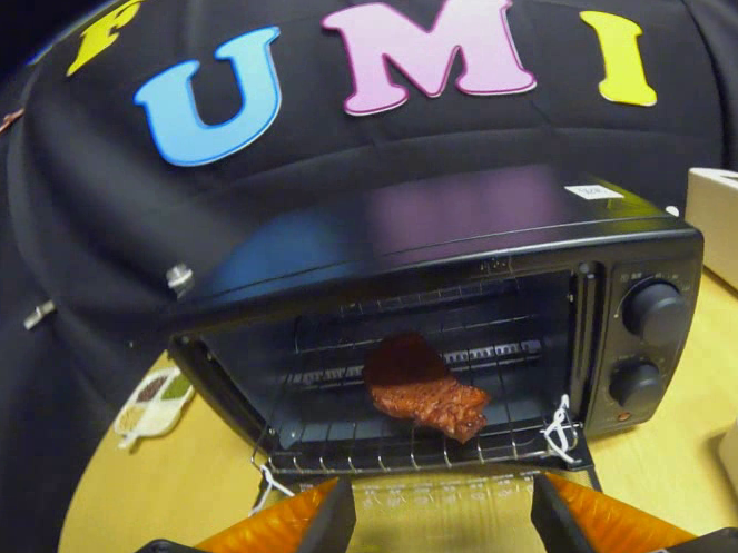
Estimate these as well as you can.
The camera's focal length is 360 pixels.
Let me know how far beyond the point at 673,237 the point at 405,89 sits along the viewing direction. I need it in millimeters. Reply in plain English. That's about 456 millimeters.
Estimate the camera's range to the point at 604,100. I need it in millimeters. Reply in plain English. I'd say 535 millimeters.
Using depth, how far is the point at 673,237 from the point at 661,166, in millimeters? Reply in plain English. Around 696 millimeters, point to point.
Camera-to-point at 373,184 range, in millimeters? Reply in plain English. 663 millimeters, roughly.
